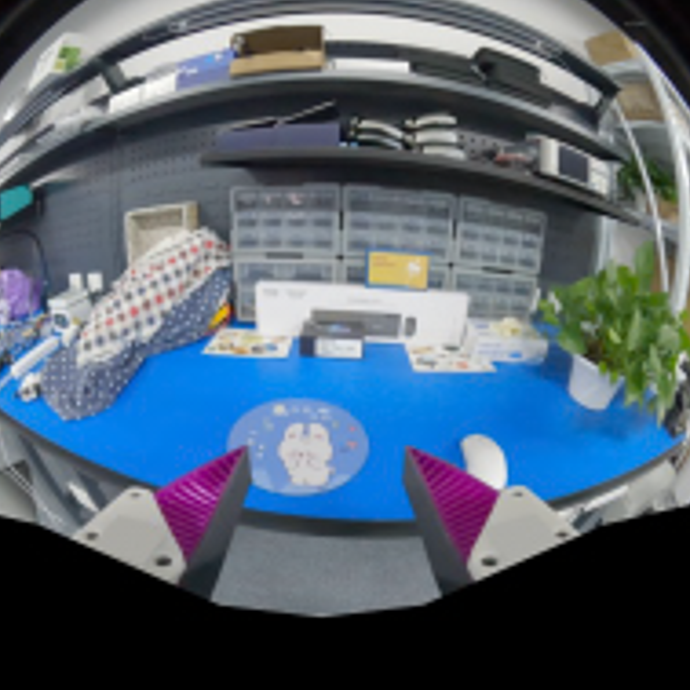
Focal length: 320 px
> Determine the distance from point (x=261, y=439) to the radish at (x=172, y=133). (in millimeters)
The camera can't see the radish from here.
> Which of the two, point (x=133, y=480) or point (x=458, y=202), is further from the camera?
My answer is point (x=458, y=202).
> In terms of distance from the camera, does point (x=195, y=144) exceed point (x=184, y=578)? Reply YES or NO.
YES
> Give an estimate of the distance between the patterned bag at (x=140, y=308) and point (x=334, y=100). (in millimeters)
Straight line: 773 mm.
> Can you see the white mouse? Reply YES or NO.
YES
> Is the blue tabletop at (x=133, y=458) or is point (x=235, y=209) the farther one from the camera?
It's point (x=235, y=209).
